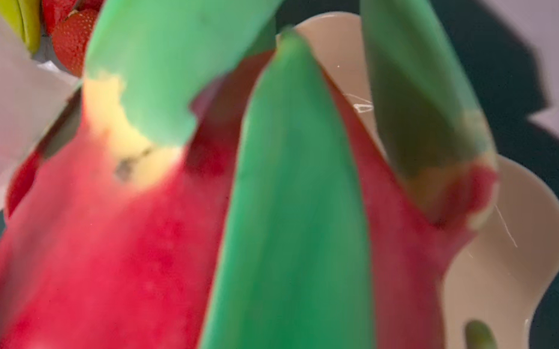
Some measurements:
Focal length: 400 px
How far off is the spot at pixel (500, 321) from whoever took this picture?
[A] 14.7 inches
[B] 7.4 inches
[B] 7.4 inches
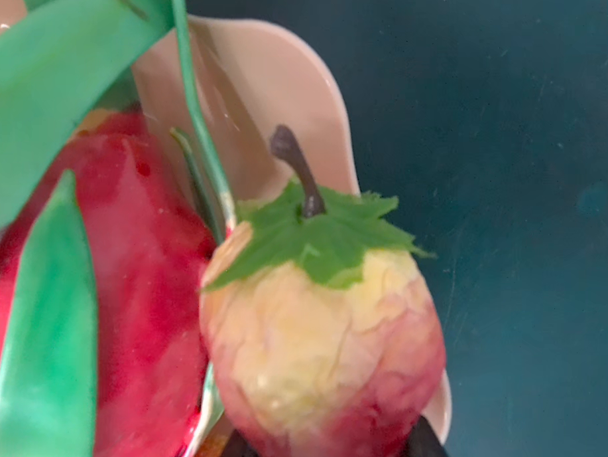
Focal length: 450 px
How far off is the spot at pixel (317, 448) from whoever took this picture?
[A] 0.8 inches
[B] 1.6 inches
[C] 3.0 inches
[C] 3.0 inches
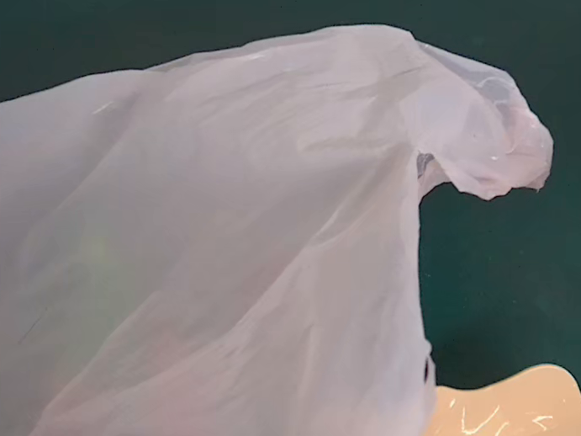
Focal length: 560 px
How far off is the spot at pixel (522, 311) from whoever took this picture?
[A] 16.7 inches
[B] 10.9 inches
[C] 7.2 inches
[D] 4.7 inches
[A] 16.7 inches
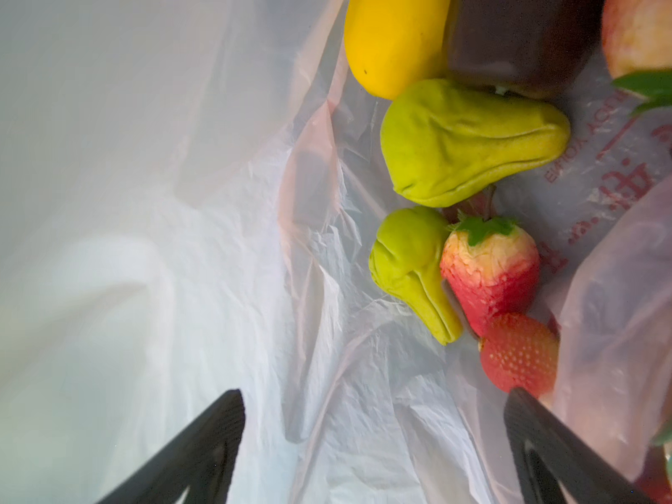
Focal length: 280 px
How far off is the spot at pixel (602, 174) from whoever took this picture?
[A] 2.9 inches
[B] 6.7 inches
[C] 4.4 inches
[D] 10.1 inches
[C] 4.4 inches
